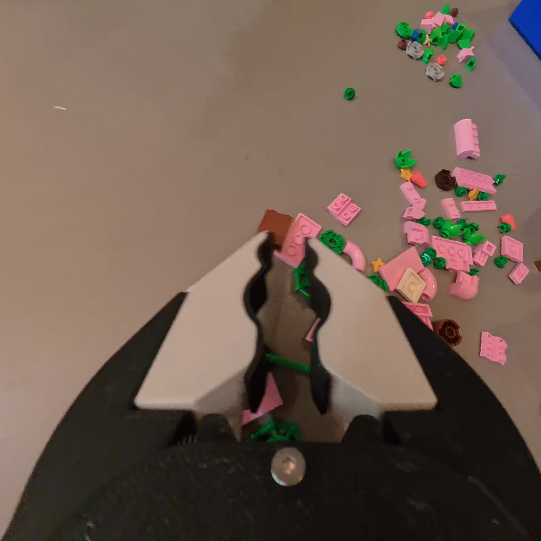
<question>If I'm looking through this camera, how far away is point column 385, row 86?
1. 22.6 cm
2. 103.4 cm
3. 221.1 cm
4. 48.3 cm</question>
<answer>1</answer>
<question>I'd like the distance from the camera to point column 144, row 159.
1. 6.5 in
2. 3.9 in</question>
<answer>1</answer>
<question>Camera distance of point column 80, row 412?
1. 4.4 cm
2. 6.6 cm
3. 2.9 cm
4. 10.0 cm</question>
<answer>2</answer>
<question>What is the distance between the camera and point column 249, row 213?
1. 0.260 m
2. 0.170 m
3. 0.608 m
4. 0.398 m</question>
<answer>2</answer>
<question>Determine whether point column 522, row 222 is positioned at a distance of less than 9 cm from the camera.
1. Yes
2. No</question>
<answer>2</answer>
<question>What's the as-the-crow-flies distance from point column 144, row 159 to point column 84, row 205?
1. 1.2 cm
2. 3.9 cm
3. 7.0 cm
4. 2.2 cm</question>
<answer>2</answer>
